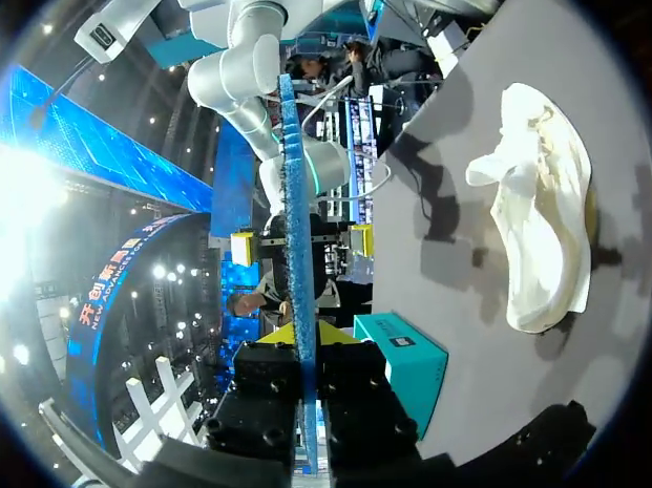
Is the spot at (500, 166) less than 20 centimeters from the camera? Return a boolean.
true
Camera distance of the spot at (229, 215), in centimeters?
I'd estimate 251.8 centimeters.
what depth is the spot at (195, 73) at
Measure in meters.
Somewhere near 0.276 meters.
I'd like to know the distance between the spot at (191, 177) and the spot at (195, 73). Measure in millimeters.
Around 4896 millimeters.
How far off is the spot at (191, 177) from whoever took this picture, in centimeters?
The spot at (191, 177) sits about 416.1 centimeters away.
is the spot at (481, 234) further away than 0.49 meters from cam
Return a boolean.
false
